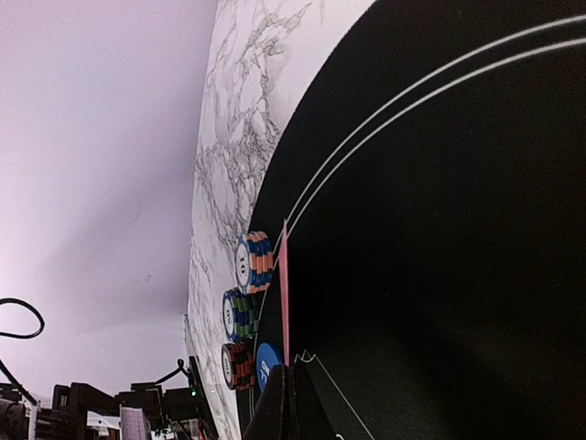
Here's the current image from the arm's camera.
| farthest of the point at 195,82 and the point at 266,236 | The point at 195,82 |
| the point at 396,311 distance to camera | 9.7 cm |
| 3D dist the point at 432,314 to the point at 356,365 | 4.6 cm |
